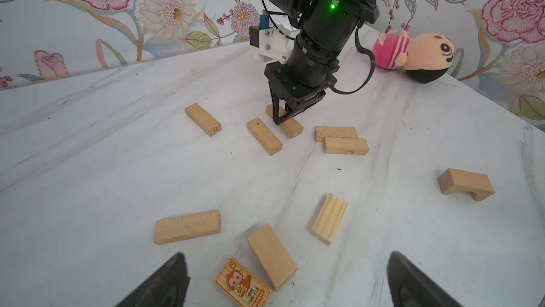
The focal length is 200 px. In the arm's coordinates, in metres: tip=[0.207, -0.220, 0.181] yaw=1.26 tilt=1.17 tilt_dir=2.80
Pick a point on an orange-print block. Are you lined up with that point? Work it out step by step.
Orange-print block: pixel (247, 290)
Going straight down, the gripper lands at: (274, 305)
Gap right in the image ~ -0.030 m
Gap up in the image ~ 0.011 m
Image right, in the arm's axes = (cos(yaw), sin(yaw)) = (cos(1.26), sin(1.26)) = (0.306, 0.952)
Image up, in the arm's axes = (-sin(yaw), cos(yaw)) = (-0.952, 0.306)
Move = gap right * image right + gap up * image up = -0.030 * (0.306, 0.952) + 0.011 * (-0.952, 0.306) = (-0.020, -0.025) m
Goal = tip + move = (0.207, -0.220) + (-0.020, -0.025) = (0.187, -0.245) m
Length of the move = sqrt((-0.020)**2 + (-0.025)**2) = 0.032 m
Lined up (within 0.02 m)? 0.032 >= 0.02, so no
